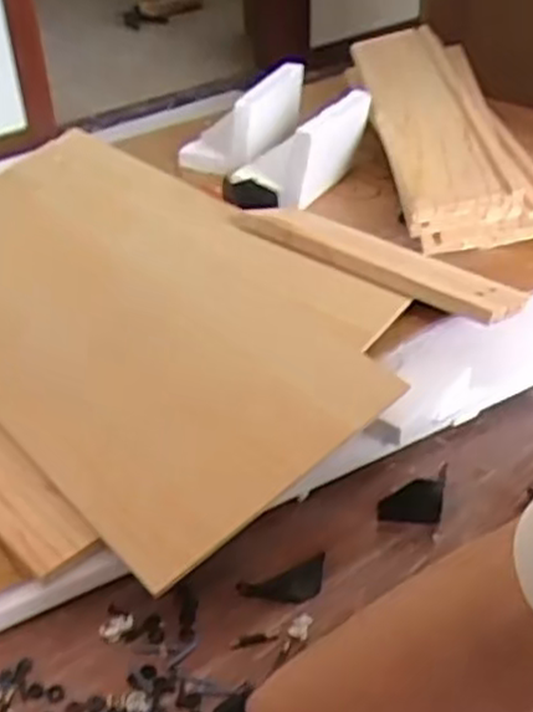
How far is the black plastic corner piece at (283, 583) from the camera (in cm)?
67.0
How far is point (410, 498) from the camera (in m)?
0.700
